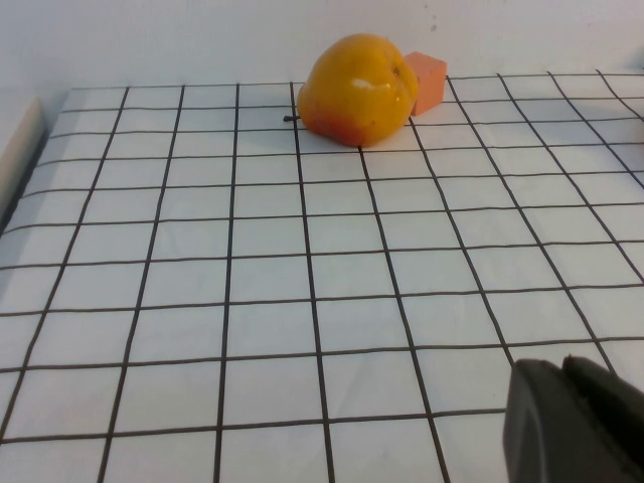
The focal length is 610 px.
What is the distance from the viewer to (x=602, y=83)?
583mm

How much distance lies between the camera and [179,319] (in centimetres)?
34.2

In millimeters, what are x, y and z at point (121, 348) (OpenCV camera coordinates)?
(-107, 54, 326)

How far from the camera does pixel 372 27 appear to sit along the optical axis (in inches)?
21.84

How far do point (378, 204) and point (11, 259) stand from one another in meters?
0.239

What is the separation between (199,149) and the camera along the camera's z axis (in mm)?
482

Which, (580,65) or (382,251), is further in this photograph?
(580,65)

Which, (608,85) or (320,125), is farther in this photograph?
(608,85)

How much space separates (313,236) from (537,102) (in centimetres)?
27.8

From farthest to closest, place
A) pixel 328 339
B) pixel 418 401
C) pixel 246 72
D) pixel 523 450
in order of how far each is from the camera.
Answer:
pixel 246 72
pixel 328 339
pixel 418 401
pixel 523 450

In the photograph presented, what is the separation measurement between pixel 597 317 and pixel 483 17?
0.326m

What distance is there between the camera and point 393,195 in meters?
0.438

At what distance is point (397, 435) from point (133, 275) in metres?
0.185

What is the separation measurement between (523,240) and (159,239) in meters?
0.236

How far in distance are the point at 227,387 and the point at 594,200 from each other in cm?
29.1

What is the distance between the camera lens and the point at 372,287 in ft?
1.197

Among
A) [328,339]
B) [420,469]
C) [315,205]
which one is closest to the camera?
[420,469]

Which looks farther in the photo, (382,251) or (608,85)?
(608,85)

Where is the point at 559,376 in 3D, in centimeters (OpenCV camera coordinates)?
(3.8, 2.1, 10.1)

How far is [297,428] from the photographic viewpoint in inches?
11.41

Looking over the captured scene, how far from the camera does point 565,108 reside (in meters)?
0.543

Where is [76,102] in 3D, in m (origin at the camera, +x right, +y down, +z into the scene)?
(-0.216, -0.127, 0.539)

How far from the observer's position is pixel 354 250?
0.391 m
